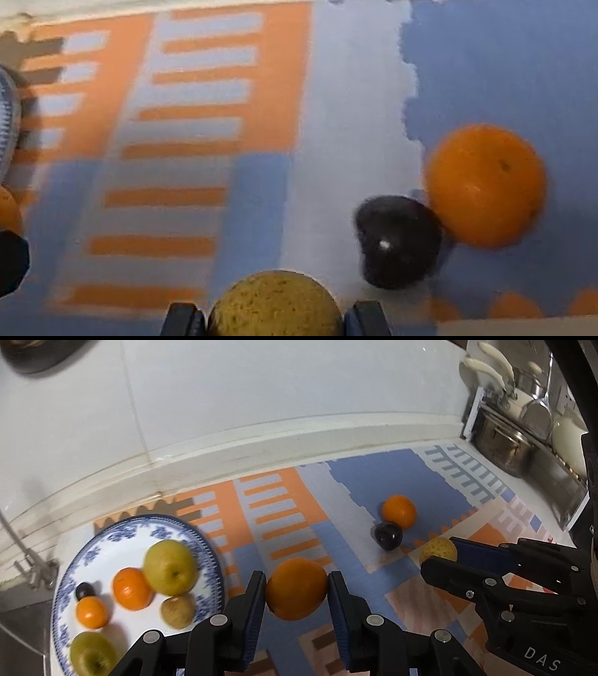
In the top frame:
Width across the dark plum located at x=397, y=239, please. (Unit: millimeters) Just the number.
28

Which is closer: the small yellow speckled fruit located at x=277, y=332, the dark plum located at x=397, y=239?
small yellow speckled fruit

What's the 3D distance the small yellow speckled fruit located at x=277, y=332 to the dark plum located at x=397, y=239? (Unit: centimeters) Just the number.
8.6

